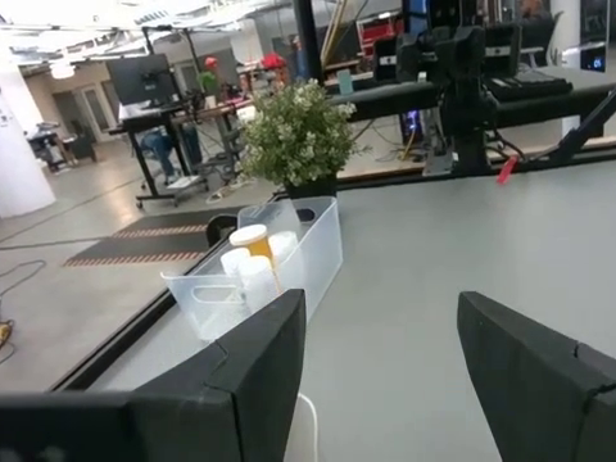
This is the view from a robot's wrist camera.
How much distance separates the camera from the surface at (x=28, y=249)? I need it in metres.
about 3.64 m
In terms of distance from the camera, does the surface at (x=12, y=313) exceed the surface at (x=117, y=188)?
no
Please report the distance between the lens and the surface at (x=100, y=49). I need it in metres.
about 4.54 m
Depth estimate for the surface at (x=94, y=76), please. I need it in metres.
about 4.71 m
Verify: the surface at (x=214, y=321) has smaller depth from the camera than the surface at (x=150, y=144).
yes
